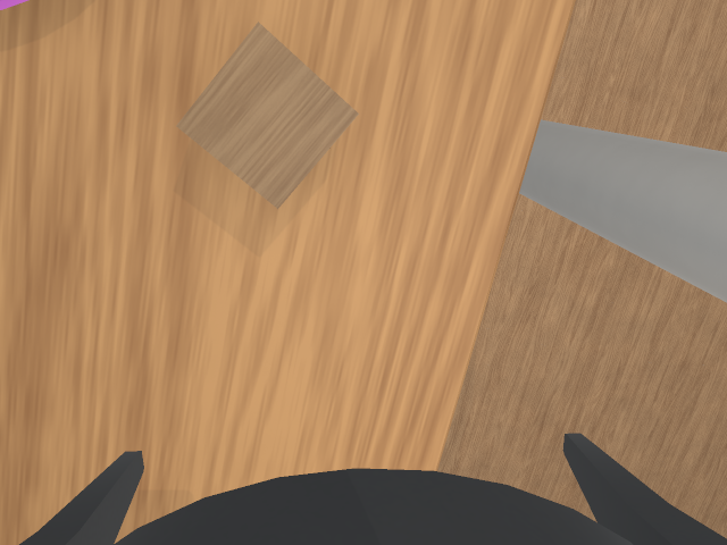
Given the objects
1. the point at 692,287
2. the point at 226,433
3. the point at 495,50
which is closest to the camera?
the point at 495,50

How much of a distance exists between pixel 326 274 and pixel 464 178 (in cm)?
8.9

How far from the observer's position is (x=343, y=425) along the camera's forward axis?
1.165 feet

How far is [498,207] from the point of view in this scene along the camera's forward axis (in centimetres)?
32.3

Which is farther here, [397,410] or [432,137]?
[397,410]

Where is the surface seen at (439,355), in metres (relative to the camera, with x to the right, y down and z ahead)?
(0.044, 0.048, 0.347)

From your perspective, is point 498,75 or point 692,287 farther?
point 692,287

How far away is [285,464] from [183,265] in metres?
0.136

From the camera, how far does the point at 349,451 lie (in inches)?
14.22

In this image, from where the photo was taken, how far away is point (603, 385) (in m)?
1.210

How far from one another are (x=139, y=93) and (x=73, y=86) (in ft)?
0.099

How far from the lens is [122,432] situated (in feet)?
1.122

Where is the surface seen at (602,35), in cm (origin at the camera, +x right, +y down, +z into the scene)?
(39.9, -39.5, 99.8)

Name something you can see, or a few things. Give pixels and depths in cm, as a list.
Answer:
- block (267, 117): 24.6 cm

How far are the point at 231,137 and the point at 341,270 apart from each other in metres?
0.105

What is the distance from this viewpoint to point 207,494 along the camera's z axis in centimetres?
36.0

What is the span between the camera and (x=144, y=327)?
0.324m

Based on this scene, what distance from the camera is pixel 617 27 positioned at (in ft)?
3.268
